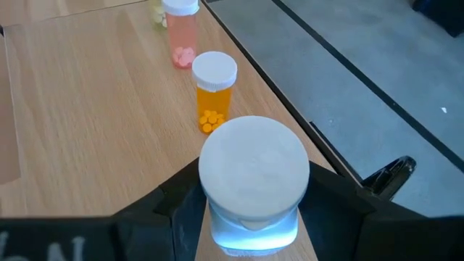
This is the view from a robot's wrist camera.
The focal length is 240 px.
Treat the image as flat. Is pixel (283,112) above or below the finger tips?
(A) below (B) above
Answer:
B
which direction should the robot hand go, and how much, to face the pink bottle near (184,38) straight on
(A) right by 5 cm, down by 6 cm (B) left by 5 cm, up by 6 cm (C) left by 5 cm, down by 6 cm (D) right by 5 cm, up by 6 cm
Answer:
B
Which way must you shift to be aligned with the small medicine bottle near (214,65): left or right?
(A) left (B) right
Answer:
A
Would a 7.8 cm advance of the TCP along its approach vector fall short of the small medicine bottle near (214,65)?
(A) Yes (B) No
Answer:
B
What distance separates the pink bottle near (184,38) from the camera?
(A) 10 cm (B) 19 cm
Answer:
B
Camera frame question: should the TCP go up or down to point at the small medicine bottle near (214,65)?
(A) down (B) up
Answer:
B
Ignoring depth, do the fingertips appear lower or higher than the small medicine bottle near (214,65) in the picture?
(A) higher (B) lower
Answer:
B
